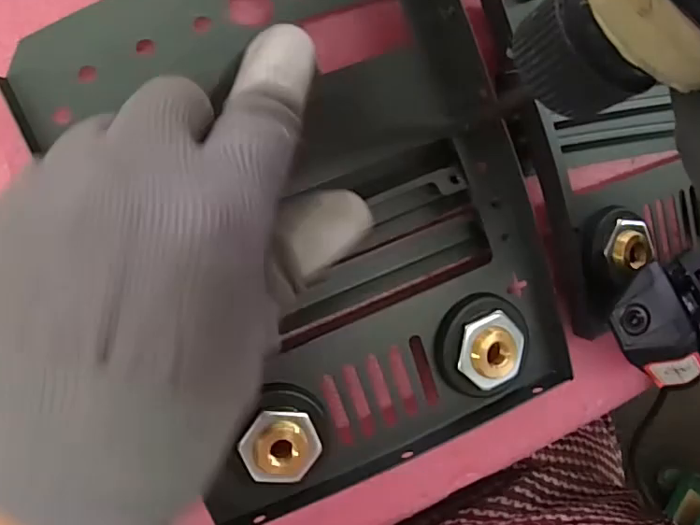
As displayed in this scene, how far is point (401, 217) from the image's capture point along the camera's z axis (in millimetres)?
218

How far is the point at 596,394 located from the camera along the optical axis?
26.6cm

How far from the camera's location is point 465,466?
0.823 feet

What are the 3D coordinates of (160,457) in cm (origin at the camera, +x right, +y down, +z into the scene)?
(-4.1, 4.2, 11.5)

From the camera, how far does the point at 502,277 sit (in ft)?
0.725

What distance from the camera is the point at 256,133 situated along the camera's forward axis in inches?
5.17

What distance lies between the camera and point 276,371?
198 mm

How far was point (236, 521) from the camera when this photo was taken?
189 millimetres

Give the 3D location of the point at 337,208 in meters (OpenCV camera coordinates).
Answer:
(-0.003, -0.016, 0.168)

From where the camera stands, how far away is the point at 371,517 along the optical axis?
0.782 feet

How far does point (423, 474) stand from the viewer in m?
0.245
